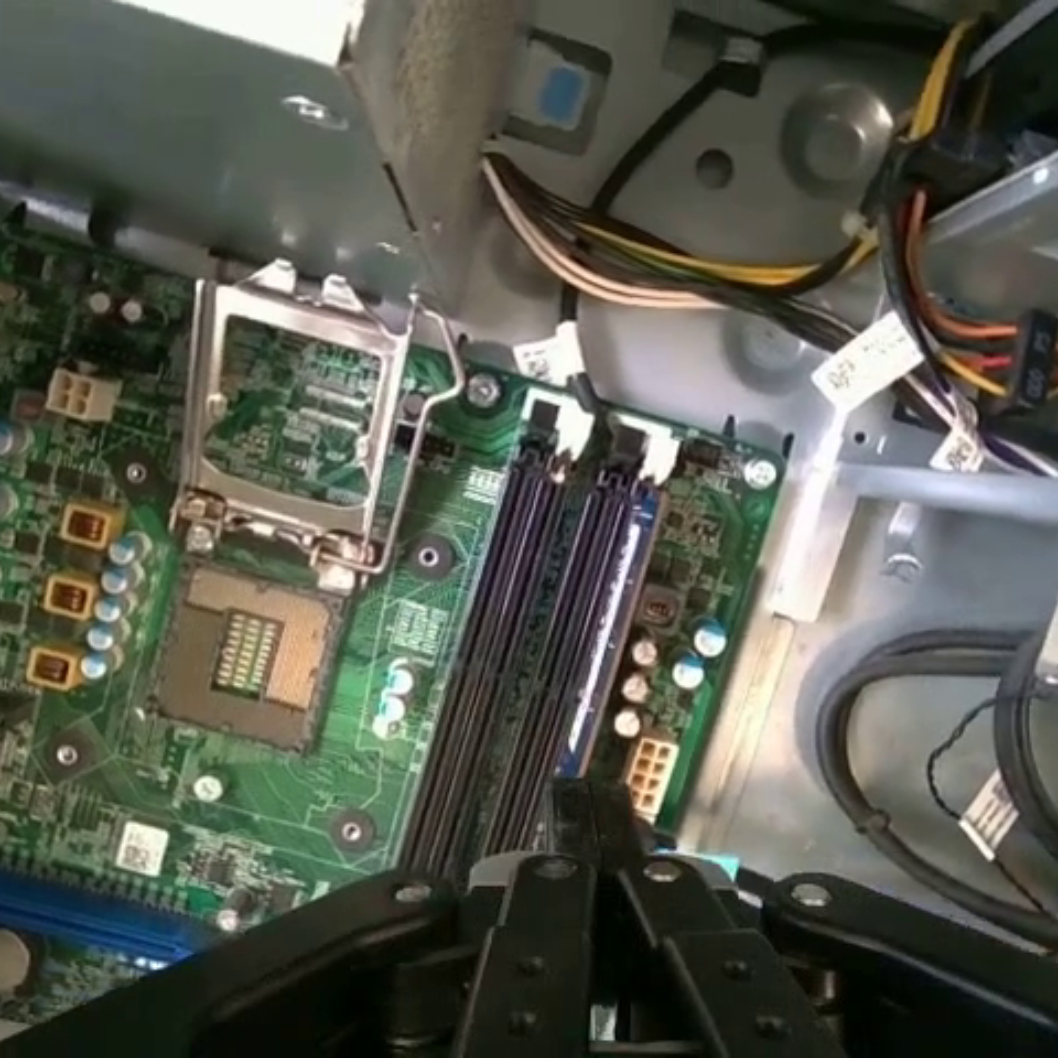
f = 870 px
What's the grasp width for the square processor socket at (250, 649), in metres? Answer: Roughly 0.041 m.
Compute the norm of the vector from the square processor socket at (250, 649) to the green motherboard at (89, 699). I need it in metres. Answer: I get 0.044 m.
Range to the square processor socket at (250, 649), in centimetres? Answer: Approximately 21.9 cm.
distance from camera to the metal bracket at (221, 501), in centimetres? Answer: 21.1 cm.
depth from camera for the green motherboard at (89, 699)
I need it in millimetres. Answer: Approximately 221 mm.
